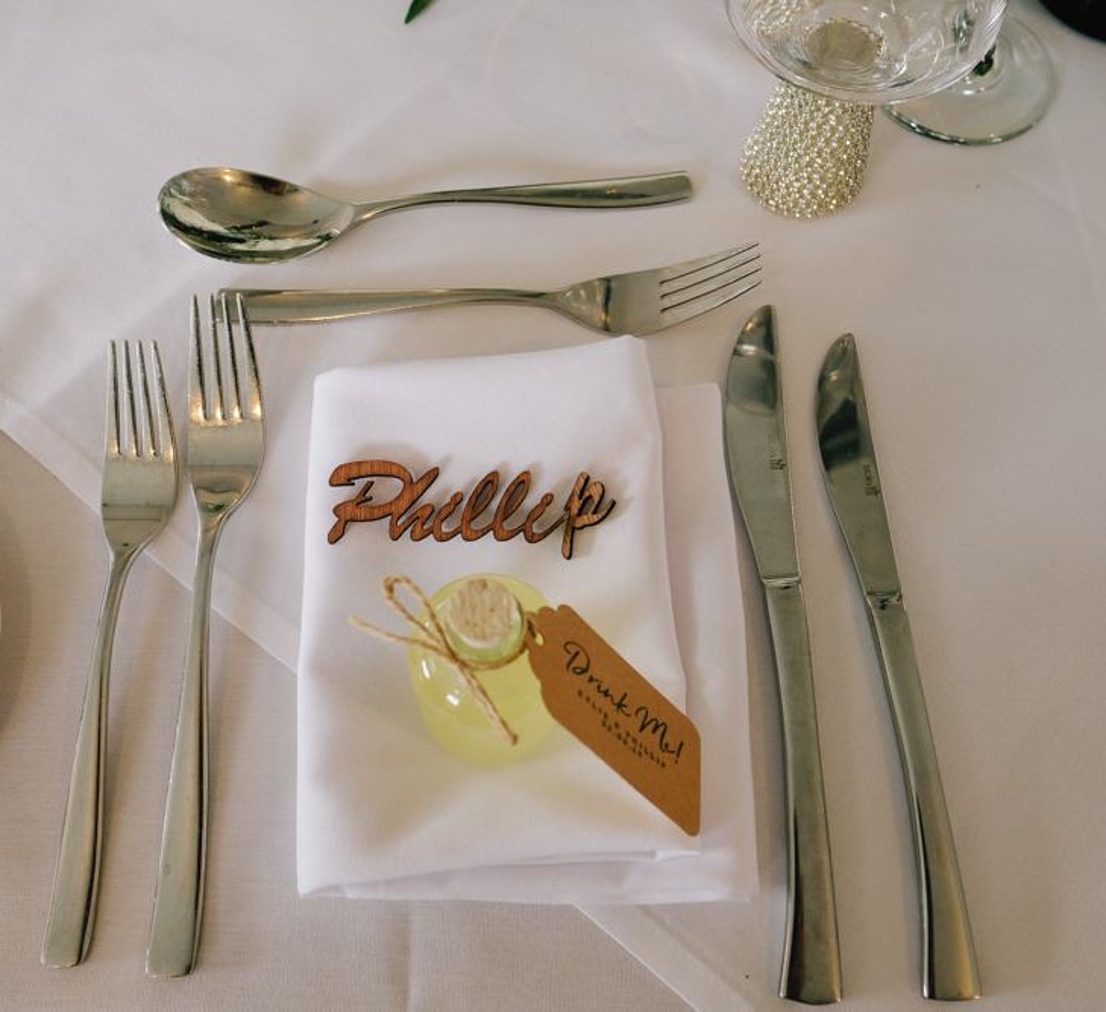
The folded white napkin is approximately 13 centimeters in width.
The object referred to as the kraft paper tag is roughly 8 centimeters long.
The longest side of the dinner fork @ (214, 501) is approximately 22 centimeters.
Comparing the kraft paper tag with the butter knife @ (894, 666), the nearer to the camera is the kraft paper tag.
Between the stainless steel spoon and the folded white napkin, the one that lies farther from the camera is the stainless steel spoon.
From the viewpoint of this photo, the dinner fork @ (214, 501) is 51 centimeters away.
